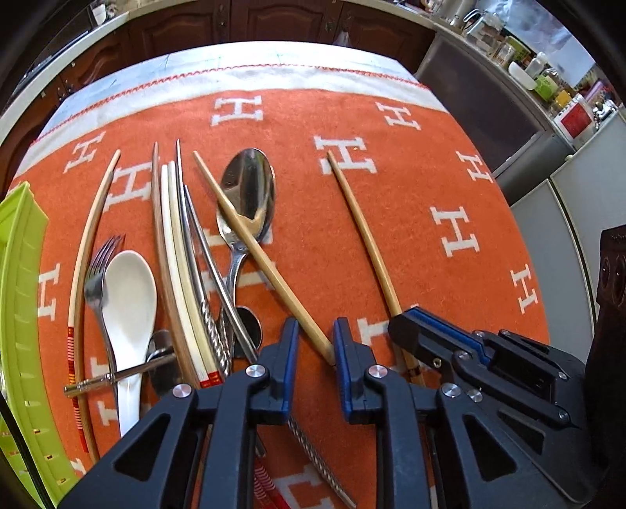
viewer distance to pixel 240,365: 4.5 in
viewer distance to pixel 181,318: 4.2 in
viewer distance to pixel 301,337: 5.1 in
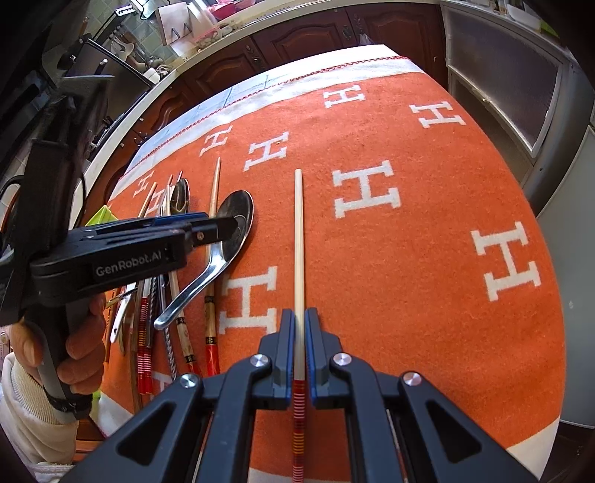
viewer distance to pixel 401,321: 4.4 in
viewer distance to pixel 180,135: 13.4 in
viewer distance to pixel 251,305: 5.8 in
